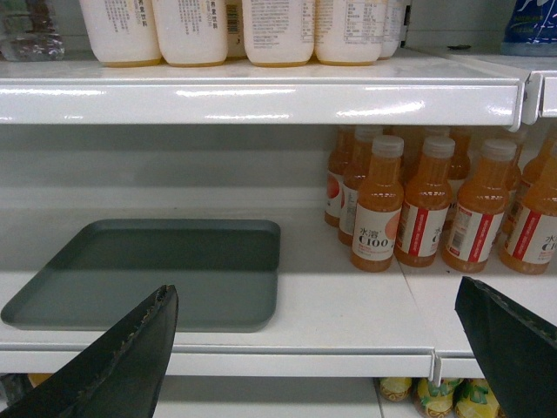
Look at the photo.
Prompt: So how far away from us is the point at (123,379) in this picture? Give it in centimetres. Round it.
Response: Looks like 7 cm.

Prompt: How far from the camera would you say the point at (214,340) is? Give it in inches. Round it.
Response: Somewhere near 16 in.

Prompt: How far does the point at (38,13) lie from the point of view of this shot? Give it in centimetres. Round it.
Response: Close to 39 cm.

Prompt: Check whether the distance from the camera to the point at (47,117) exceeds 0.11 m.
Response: Yep

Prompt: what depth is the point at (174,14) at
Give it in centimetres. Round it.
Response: It's 29 cm away.

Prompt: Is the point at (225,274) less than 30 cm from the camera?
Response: Nope

